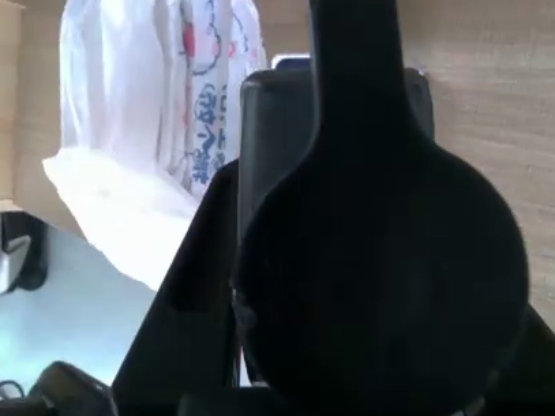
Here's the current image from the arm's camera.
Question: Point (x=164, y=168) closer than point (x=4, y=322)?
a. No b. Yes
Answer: b

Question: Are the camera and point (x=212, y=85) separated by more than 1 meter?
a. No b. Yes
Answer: a

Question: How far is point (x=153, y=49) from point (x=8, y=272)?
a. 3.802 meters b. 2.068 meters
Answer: b

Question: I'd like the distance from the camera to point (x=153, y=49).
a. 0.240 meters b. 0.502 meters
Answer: b

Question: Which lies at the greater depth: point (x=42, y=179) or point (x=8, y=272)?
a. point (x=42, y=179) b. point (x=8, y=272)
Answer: b

